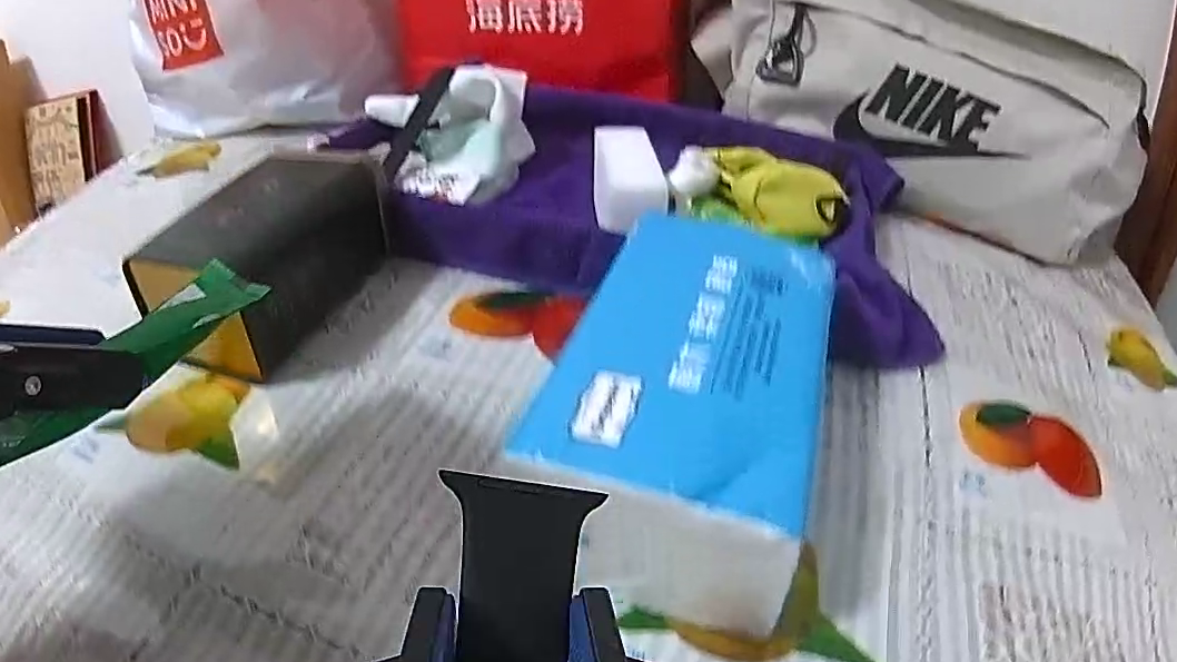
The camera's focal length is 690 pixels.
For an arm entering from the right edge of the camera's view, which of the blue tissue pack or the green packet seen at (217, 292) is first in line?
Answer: the blue tissue pack
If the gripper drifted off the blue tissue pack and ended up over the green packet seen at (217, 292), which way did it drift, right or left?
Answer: left
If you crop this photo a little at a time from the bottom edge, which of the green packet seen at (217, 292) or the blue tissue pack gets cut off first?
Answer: the blue tissue pack
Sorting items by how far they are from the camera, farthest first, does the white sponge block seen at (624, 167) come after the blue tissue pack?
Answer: no
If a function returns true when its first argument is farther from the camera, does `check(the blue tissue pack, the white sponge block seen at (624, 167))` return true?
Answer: no
